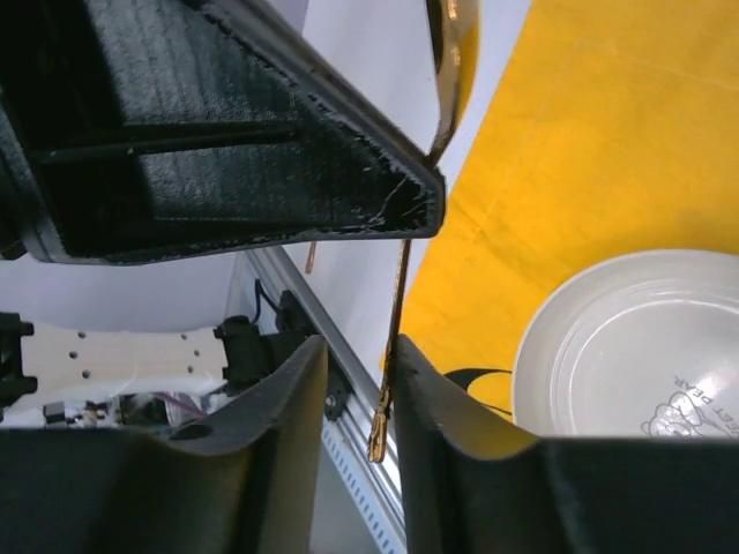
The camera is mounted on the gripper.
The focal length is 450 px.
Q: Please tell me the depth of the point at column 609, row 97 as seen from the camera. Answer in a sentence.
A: The distance from the camera to the point at column 609, row 97 is 26.9 centimetres.
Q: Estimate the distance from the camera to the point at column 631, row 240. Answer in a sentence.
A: The point at column 631, row 240 has a depth from the camera of 26.5 centimetres.
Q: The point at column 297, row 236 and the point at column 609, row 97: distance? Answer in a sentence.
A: Measured point to point, the point at column 297, row 236 and the point at column 609, row 97 are 25.5 centimetres apart.
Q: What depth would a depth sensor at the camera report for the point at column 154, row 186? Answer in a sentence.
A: Judging by eye, the point at column 154, row 186 is 9.7 centimetres from the camera.
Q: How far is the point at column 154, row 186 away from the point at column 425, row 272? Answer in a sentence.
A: distance from the point at column 154, row 186 to the point at column 425, row 272 is roughly 33.3 centimetres
